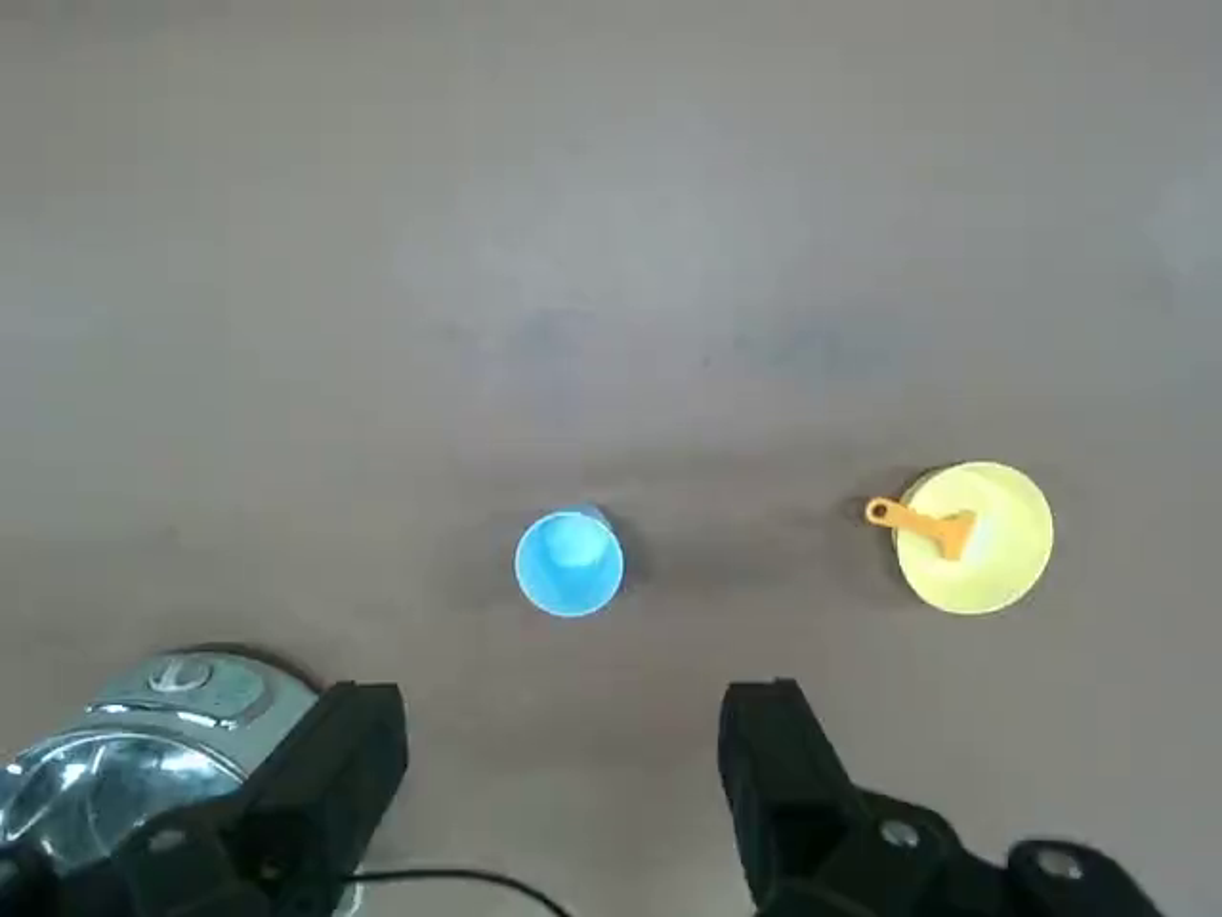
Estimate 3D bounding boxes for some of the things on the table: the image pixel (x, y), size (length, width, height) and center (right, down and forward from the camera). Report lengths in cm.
1. yellow bowl: [1009, 547], [11.5, 10.4, 4.0], [28.3, 6.0, 57.7] cm
2. blue cup: [569, 562], [7.5, 6.8, 6.6], [-3.0, 7.6, 57.1] cm

